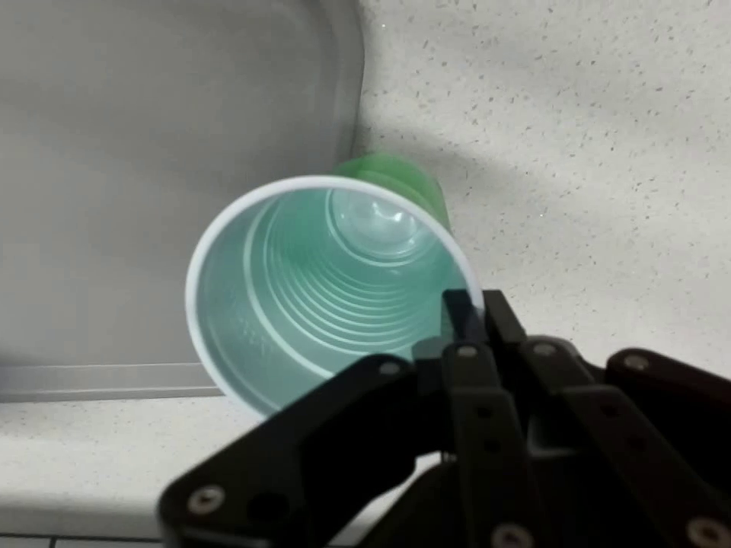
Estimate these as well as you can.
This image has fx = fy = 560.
As for the point at <729, 276> and the point at <667, 374>, the farther away is the point at <729, 276>.
Measured from the camera, the point at <120, 474> is 49.2 centimeters away.
From where the picture was taken, the point at <512, 97> is about 30.1 centimeters away.
In this image, the depth of the point at <509, 132> is roughly 31.5 centimeters.
Looking through the camera, the point at <35, 223> is about 31.2 centimeters away.
The camera's distance to the point at <554, 70> comes out to 29.3 centimeters.
A string stretched from the point at <509, 132> to the point at <554, 70> would measure 4.0 centimeters.
